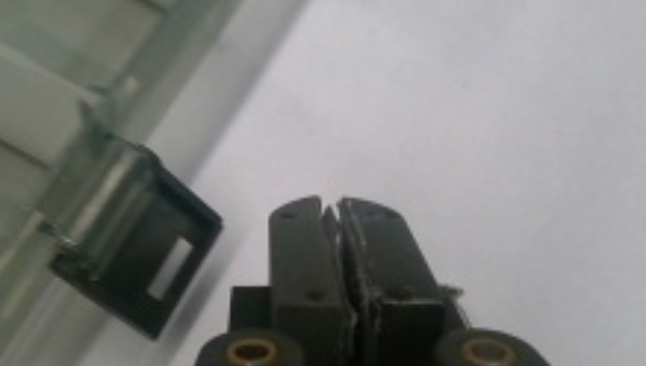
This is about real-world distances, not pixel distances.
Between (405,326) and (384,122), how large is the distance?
9.0 cm

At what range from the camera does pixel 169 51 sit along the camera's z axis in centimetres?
11.2

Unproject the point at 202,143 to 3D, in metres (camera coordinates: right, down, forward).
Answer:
(-0.028, -0.009, 0.149)

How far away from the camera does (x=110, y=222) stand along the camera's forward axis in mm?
107

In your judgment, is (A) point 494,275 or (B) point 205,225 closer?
(B) point 205,225

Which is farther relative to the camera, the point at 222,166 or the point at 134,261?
the point at 222,166

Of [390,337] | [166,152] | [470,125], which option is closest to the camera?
[390,337]

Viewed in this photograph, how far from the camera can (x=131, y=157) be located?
0.109 metres

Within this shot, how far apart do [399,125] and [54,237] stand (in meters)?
0.094

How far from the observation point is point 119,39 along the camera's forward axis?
0.151 m

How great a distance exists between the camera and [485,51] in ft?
0.594

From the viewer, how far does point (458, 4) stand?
0.185 m

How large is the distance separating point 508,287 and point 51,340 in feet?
0.343

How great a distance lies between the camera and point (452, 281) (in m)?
0.152

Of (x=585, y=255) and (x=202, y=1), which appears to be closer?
(x=202, y=1)

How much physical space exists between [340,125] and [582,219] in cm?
6.6

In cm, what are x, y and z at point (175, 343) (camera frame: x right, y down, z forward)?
(-3.1, 3.4, 13.0)

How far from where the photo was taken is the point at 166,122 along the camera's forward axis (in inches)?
5.86

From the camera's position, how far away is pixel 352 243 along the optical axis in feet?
0.310

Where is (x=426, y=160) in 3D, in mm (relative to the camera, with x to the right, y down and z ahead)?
(25, -5, 163)

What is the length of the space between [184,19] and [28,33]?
0.055m

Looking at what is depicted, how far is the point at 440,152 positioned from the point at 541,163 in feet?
0.091

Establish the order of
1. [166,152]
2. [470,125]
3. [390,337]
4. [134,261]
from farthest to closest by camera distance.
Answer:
[470,125] → [166,152] → [134,261] → [390,337]
